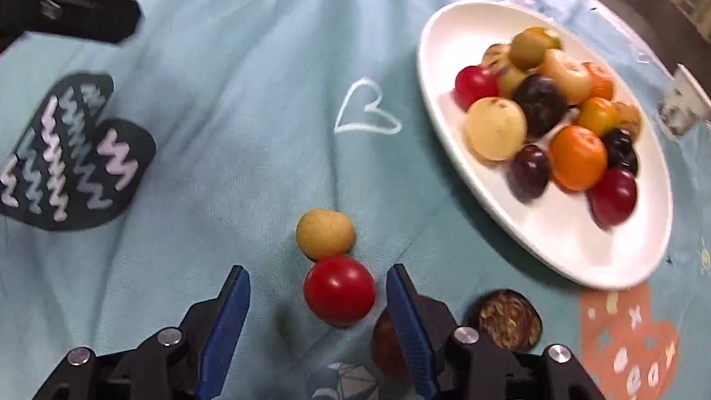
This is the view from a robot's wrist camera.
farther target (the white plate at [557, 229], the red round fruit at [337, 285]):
the white plate
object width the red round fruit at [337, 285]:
3.2 cm
